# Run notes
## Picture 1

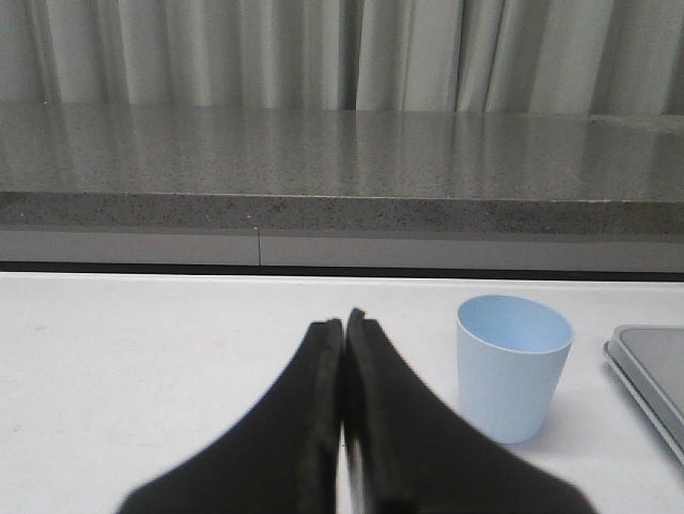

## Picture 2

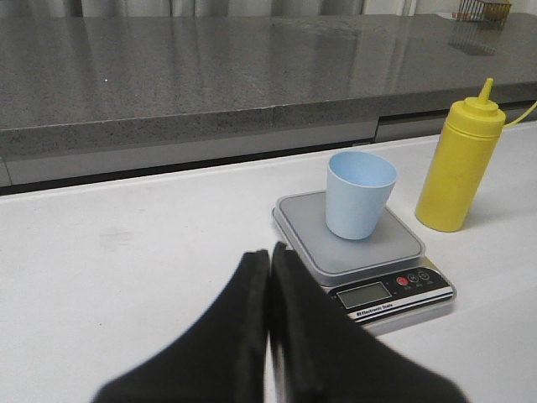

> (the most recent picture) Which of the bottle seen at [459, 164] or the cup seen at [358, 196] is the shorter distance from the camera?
cup
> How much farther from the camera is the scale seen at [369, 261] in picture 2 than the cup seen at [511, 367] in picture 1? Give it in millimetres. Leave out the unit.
115
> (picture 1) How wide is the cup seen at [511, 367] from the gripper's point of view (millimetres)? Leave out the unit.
68
